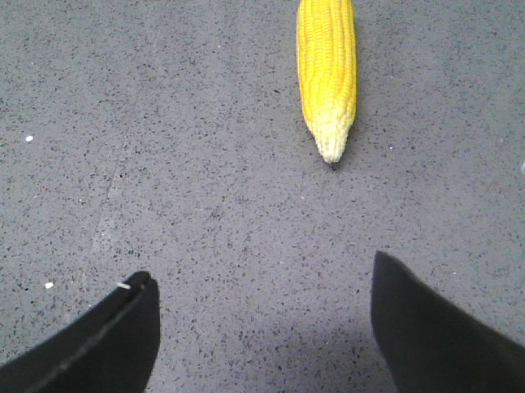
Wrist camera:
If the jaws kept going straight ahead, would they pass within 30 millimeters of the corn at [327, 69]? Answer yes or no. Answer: No
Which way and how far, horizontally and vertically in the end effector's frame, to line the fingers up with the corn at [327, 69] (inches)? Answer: right: 1.9; up: 1.8
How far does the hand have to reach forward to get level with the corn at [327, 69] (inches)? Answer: 9.1
